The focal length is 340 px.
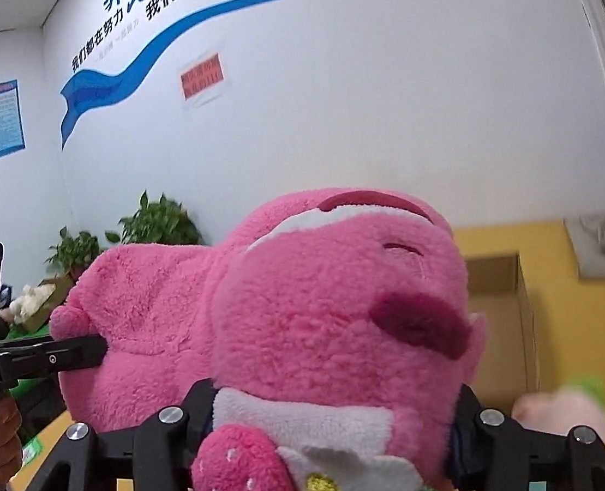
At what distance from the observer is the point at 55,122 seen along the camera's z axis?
6.443ft

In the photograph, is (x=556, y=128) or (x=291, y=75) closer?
(x=556, y=128)

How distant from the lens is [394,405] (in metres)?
0.070

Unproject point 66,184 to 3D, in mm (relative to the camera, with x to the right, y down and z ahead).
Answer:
(-1822, -481, 2099)

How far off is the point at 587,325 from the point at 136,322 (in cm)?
60.0

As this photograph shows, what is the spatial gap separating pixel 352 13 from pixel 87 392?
3.749 feet

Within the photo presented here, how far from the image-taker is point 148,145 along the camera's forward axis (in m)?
1.506

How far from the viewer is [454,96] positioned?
853 millimetres

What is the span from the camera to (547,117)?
2.413ft

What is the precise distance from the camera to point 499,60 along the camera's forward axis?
743mm

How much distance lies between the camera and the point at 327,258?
3.40 inches

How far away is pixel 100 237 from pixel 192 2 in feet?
5.337

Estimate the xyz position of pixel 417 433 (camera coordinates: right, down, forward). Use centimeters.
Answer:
(2.6, 4.3, 6.5)

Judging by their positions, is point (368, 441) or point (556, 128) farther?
point (556, 128)

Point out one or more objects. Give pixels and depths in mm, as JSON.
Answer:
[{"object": "open cardboard box", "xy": [498, 313], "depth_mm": 505}, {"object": "bear", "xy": [307, 308], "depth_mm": 80}]

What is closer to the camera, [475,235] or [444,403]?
[444,403]

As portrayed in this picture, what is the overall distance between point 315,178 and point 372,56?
1.527ft

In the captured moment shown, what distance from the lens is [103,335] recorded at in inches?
6.38
